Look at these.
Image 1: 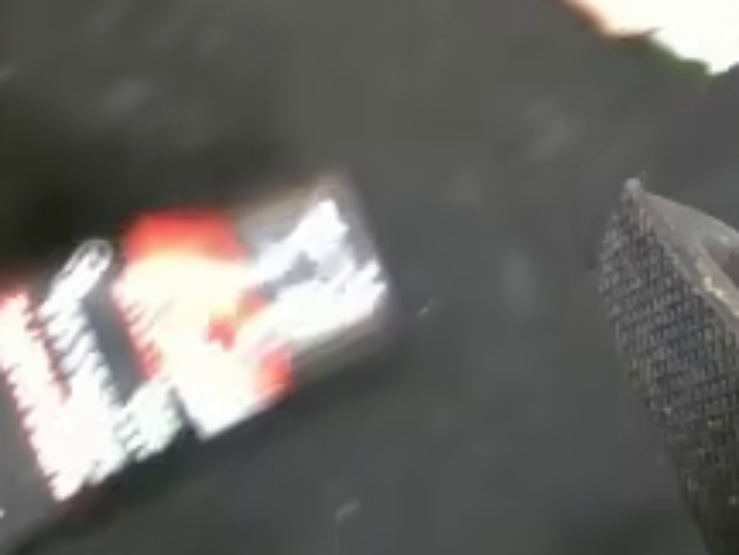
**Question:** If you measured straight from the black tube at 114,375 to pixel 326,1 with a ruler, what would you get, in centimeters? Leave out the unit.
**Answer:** 12.8

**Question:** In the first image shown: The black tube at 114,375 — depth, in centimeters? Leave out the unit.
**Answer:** 24.4

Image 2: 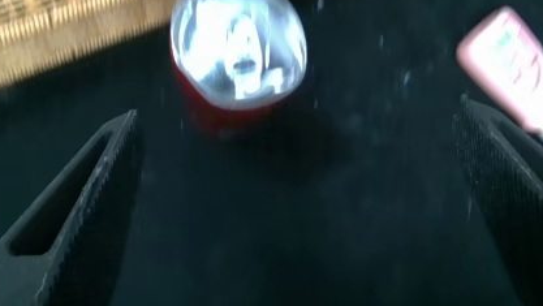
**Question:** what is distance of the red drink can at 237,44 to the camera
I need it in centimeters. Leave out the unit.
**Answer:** 16.7

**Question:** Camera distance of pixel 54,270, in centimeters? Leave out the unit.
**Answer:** 7.2

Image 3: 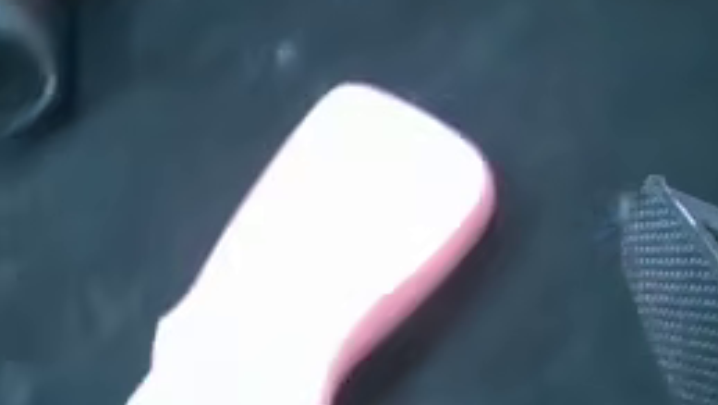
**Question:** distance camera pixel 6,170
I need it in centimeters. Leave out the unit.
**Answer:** 30.4

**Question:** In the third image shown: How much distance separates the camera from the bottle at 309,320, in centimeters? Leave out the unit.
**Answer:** 22.6

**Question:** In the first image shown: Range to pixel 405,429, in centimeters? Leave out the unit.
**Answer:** 30.0

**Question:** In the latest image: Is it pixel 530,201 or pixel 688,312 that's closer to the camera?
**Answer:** pixel 688,312

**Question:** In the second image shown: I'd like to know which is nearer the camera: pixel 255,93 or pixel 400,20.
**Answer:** pixel 255,93

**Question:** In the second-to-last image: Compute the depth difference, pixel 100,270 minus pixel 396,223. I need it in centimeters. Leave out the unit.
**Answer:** -24.0

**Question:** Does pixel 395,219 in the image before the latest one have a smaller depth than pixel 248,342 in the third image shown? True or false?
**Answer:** false

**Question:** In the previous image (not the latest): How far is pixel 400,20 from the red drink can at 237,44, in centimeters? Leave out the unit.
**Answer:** 21.9

